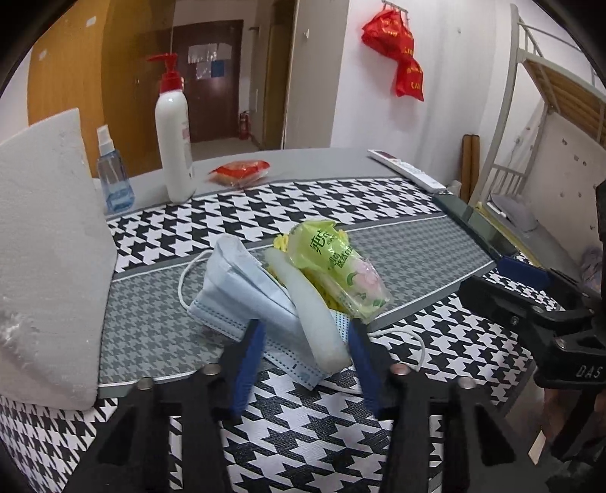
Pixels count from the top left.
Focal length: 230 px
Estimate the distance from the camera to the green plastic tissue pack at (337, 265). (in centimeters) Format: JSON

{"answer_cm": 14.3}

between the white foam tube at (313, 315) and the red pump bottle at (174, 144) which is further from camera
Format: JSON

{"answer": "red pump bottle"}

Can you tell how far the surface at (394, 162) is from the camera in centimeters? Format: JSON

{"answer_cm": 41.3}

